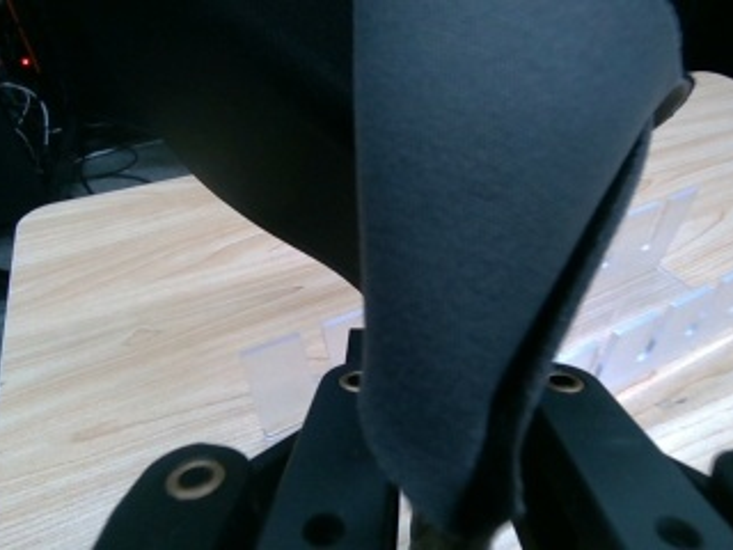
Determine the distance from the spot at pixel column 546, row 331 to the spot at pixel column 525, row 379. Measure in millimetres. 7 millimetres.
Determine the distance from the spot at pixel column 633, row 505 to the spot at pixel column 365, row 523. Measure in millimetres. 30 millimetres.
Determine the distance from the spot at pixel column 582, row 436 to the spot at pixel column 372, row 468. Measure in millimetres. 29 millimetres.
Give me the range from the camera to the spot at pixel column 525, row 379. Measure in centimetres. 6.2 centimetres.
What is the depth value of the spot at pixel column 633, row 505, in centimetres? 5.5 centimetres.
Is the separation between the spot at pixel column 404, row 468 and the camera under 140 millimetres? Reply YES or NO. YES.
